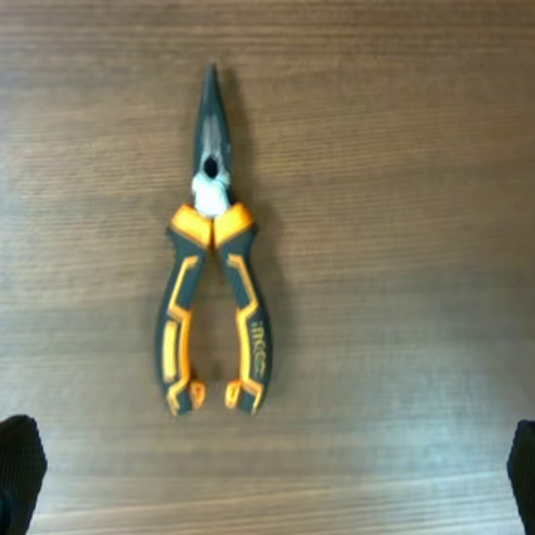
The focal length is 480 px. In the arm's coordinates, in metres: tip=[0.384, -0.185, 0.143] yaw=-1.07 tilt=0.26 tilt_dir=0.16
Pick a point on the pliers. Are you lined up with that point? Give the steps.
Pliers: pixel (214, 223)
Spot straight below the gripper: (254, 287)
Gap right in the picture ≈ -0.018 m
Gap up in the picture ≈ 0.030 m
Picture right, in the arm's axes = (cos(yaw), sin(yaw)) = (cos(-1.07), sin(-1.07)) = (0.480, -0.877)
Picture up, in the arm's axes = (-sin(yaw), cos(yaw)) = (0.877, 0.480)
Move = gap right × picture right + gap up × picture up = -0.018 × (0.480, -0.877) + 0.030 × (0.877, 0.480) = (0.018, 0.030) m
Goal = tip + move = (0.384, -0.185) + (0.018, 0.030) = (0.402, -0.155) m
Distance to move = √(0.018² + 0.030²) = 0.035 m
Lined up (within 0.02 m)? 0.035 ≥ 0.02, so no
